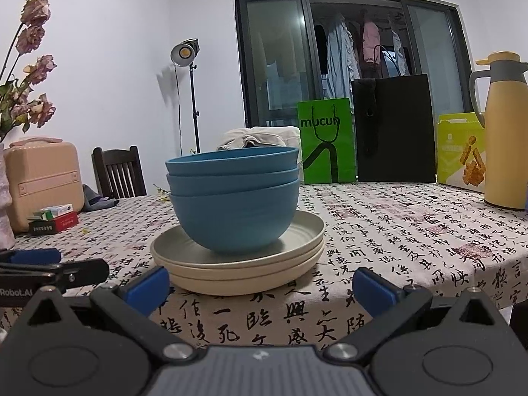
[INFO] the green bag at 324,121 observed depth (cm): 88
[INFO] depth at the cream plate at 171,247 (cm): 34
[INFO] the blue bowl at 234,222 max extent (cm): 12
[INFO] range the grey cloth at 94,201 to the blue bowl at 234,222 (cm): 85
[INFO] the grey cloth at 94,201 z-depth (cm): 89
